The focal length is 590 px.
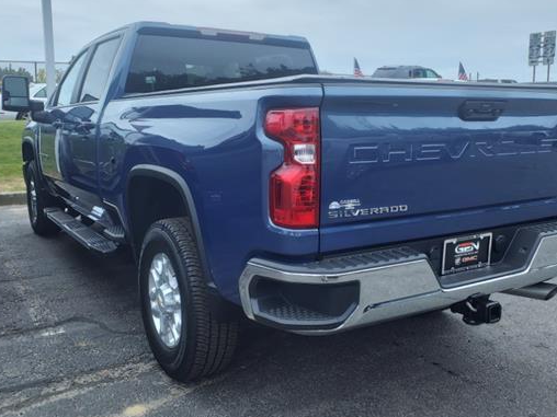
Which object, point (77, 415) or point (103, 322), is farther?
point (103, 322)

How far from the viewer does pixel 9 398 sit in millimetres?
3134

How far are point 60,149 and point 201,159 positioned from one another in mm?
2823

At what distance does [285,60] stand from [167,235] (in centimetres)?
242

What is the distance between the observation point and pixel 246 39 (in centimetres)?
472

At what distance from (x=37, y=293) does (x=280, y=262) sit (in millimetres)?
3044

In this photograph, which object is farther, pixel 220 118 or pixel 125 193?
pixel 125 193

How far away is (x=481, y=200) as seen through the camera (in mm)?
2898

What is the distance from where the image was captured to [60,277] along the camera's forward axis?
5220 mm

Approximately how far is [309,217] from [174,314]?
3.92 feet

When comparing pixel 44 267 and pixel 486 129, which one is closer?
pixel 486 129

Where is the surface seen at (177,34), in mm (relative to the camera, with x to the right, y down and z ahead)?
(-760, -1309, 4405)

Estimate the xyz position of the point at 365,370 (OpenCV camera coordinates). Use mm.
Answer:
(497, 922, 3363)

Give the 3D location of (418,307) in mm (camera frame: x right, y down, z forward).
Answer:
(610, 430, 2559)

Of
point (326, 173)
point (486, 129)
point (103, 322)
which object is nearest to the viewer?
point (326, 173)

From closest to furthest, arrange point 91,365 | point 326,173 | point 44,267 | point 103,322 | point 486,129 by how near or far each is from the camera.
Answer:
point 326,173
point 486,129
point 91,365
point 103,322
point 44,267

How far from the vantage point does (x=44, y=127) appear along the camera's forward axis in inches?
227

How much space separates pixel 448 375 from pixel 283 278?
4.81 ft

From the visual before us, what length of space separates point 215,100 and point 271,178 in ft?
1.88

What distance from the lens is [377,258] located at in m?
2.51

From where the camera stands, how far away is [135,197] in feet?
12.1

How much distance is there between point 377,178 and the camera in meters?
2.52

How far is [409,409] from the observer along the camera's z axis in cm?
294
